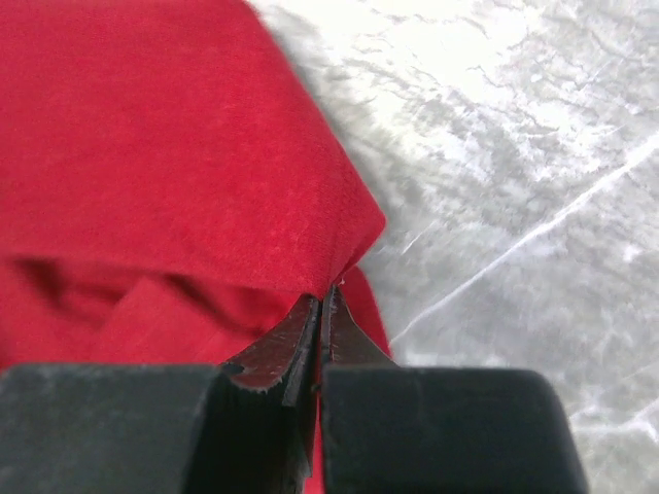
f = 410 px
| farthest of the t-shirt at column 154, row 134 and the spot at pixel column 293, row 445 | The t-shirt at column 154, row 134 |
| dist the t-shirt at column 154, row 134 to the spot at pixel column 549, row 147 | 6.5 inches |
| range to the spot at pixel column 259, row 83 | 6.2 inches |
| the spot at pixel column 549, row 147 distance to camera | 6.6 inches |
